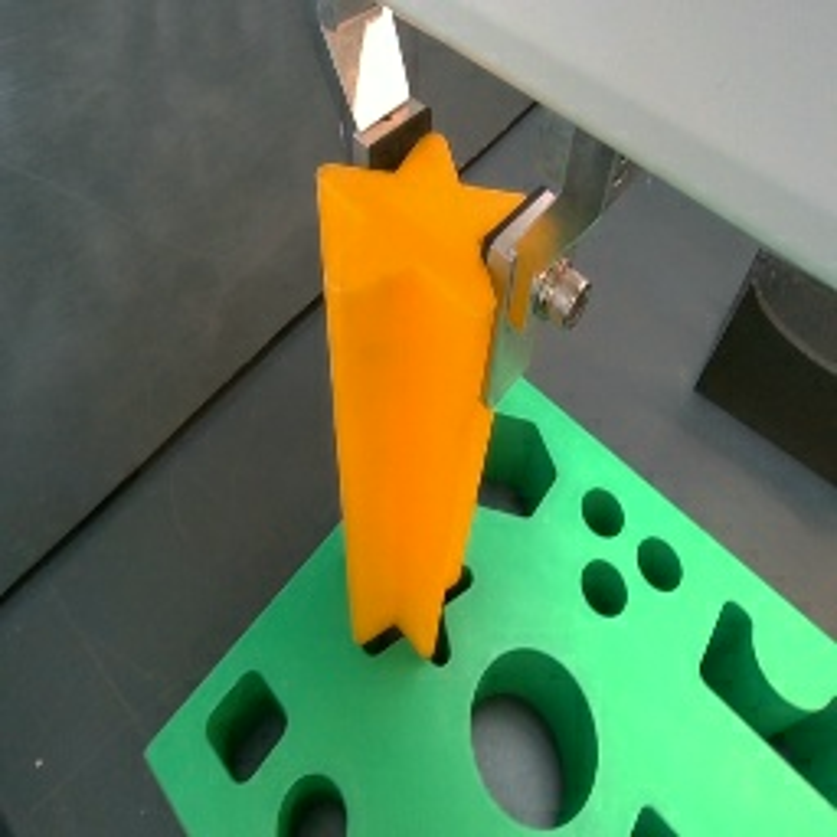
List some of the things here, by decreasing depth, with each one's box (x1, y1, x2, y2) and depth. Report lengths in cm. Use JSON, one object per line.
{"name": "black plastic part", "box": [696, 252, 837, 484], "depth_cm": 32.6}
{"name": "green board with holes", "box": [147, 383, 837, 837], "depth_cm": 21.9}

